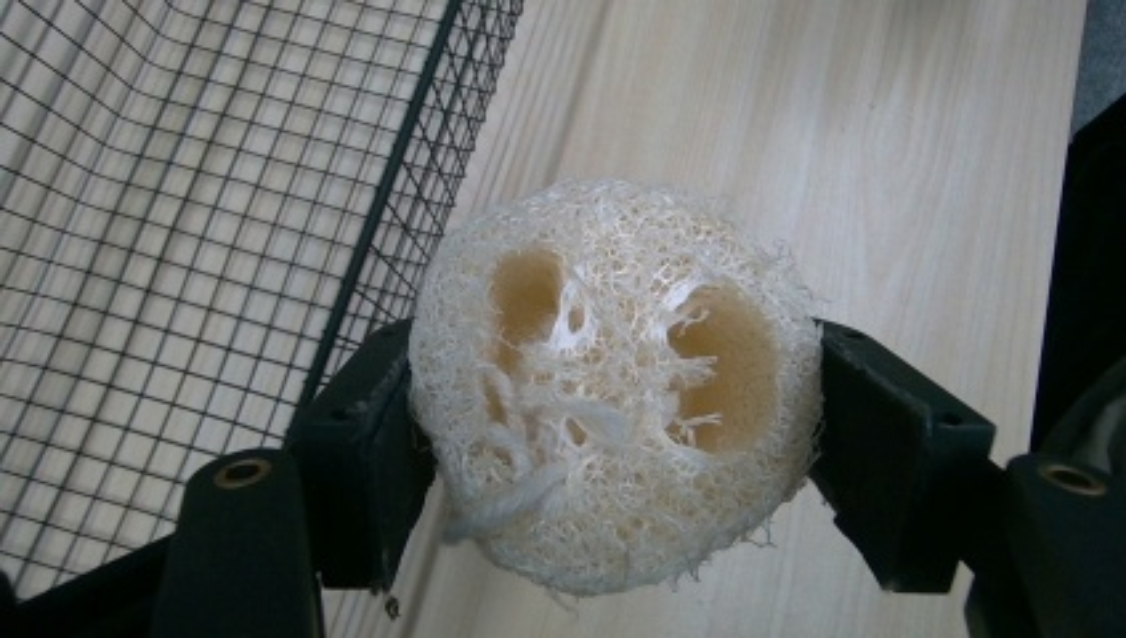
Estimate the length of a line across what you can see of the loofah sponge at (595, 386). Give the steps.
Actual span ≈ 5.8 cm
Endpoints: (432, 434), (815, 323)
Span in pixels = √((815 − 432)² + (434 − 323)²) = 399 px
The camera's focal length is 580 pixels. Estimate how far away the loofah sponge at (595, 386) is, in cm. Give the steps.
Depth = focal length × actual span ÷ span in pixels = 580 × 5.8 ÷ 399 = 8.4 cm
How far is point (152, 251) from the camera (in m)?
0.229
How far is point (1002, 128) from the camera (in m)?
0.246
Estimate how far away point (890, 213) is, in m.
0.238
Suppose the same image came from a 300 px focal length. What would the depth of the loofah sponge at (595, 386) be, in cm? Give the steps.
Depth = focal length × actual span ÷ span in pixels = 300 × 5.8 ÷ 399 = 4.4 cm
